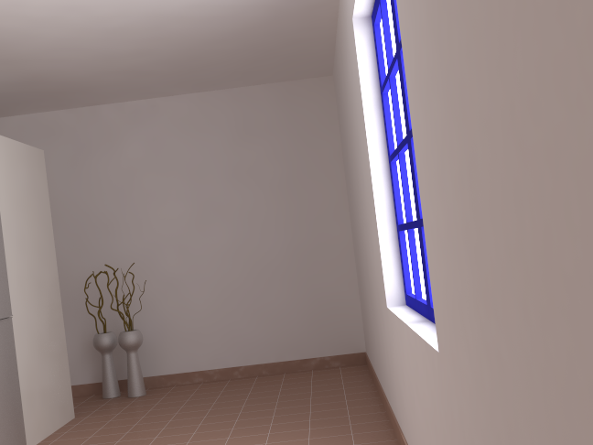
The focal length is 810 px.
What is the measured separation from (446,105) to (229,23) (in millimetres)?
3613

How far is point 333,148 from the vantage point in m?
7.02

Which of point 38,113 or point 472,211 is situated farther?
point 38,113

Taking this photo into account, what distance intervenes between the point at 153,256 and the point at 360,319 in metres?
1.87

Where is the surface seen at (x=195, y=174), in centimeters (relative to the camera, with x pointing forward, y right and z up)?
(705, -88, 42)

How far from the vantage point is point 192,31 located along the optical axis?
5.19 meters

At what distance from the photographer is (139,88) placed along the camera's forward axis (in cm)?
662

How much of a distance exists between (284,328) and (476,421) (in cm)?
525

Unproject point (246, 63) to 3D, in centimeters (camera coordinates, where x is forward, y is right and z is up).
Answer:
(622, -38, 121)

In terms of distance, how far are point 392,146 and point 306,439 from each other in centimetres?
168

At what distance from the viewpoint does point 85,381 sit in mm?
7020

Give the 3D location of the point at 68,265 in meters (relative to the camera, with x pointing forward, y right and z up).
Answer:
(7.05, -1.99, -0.37)

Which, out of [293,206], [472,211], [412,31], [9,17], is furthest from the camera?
[293,206]

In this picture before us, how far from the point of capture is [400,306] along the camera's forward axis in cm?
395

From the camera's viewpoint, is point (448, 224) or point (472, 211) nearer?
point (472, 211)

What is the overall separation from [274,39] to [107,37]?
116cm

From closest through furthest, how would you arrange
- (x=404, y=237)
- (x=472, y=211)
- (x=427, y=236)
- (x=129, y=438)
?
(x=472, y=211) < (x=427, y=236) < (x=404, y=237) < (x=129, y=438)

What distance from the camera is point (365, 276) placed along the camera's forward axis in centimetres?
561

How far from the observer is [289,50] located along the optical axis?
599 cm

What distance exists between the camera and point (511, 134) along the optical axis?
47.2 inches

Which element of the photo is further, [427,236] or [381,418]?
[381,418]

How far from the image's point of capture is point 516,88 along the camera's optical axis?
3.74ft

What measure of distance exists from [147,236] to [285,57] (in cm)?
202
